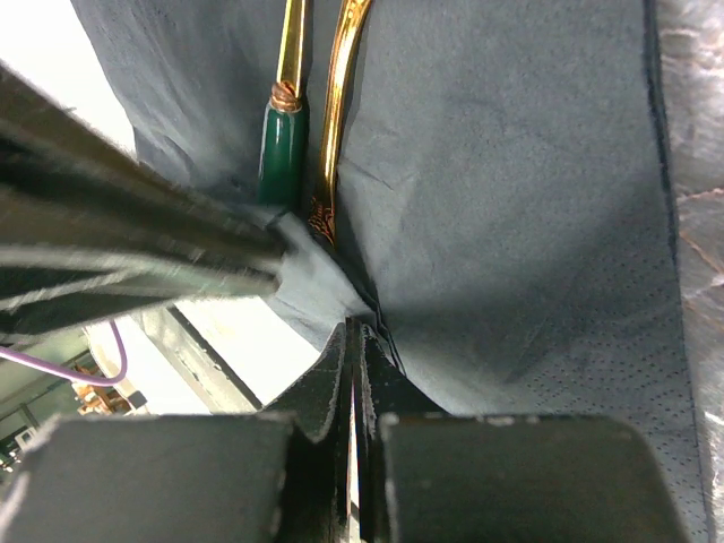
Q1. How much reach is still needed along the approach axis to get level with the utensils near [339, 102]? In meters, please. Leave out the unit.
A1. 0.015

